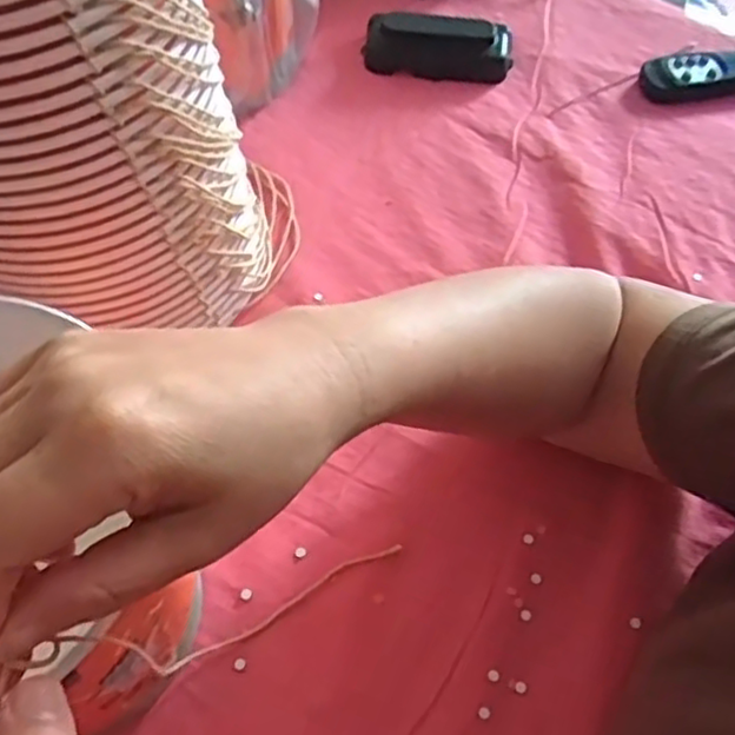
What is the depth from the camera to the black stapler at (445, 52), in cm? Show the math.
Edges: (364, 40), (511, 55)
True size across the view ≈ 10.8 cm
Apparent size = √((511 − 364)² + (55 − 40)²) = 148 px
Focal length ≈ 780 px
Depth = focal length × true size ÷ apparent size = 780 × 10.8 ÷ 148 = 56.9 cm
